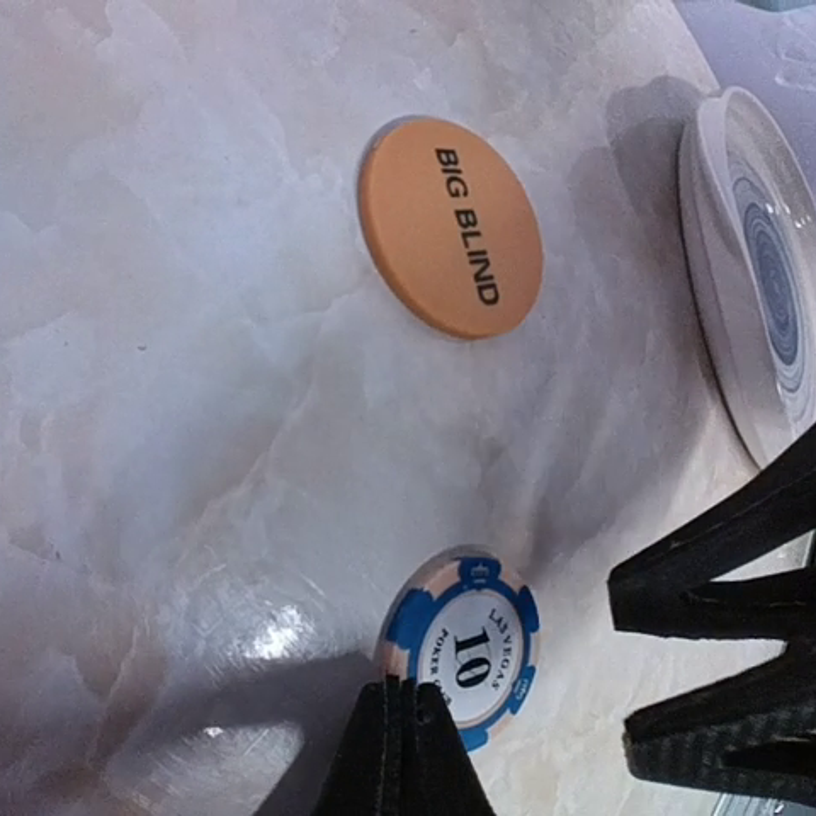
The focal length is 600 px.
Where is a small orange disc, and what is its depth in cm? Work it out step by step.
Position in the image: (451, 230)
Edge pixels: (400, 126), (502, 332)
Size in the image = √((502 − 400)² + (332 − 126)²) = 230 px
Actual size ≈ 4.7 cm
Depth = focal length × actual size / size in the image = 600 × 4.7 / 230 = 12.3 cm
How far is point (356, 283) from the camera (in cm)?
10.5
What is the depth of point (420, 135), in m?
0.116
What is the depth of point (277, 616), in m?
0.089
